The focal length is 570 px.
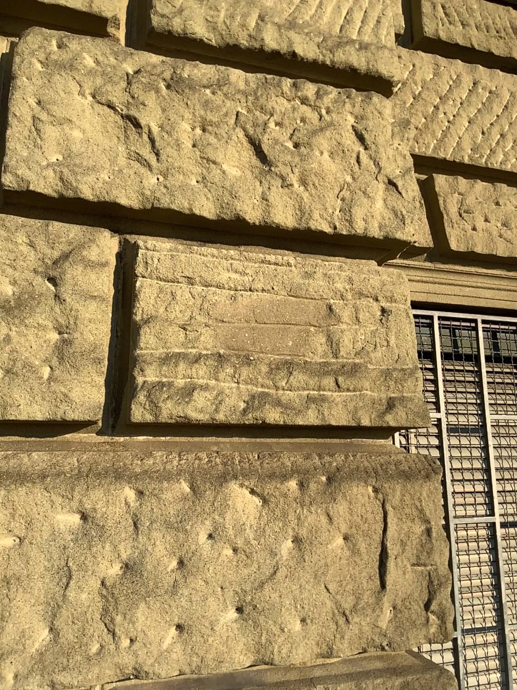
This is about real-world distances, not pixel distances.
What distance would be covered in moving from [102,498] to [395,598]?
0.70 metres

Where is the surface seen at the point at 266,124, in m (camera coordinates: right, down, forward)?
(0.02, -0.56, 1.51)

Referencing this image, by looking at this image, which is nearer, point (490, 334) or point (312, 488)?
point (312, 488)

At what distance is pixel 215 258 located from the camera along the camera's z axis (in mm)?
1418

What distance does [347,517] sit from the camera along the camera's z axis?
4.33 feet

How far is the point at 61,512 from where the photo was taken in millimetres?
1148

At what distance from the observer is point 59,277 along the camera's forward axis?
1.24 meters

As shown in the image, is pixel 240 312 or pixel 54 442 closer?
pixel 54 442

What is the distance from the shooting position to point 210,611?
1183 mm

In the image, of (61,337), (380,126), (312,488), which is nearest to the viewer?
(61,337)

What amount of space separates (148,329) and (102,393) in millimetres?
177

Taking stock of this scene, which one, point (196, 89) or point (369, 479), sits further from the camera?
point (196, 89)

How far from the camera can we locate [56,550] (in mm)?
1131

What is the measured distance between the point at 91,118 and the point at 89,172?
14cm

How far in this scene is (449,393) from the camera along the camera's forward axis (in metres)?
2.22

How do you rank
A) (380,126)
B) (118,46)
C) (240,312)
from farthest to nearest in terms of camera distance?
(380,126), (118,46), (240,312)

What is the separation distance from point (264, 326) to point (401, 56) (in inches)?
44.6

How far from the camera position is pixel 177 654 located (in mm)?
1146

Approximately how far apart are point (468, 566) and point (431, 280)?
1.05 metres

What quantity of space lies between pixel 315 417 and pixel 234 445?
0.20m

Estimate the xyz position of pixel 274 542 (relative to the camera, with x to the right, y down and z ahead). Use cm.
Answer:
(4, 45, 126)

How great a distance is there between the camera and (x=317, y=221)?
1.50 metres

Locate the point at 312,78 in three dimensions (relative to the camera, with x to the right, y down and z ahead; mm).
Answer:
(157, -742, 1639)
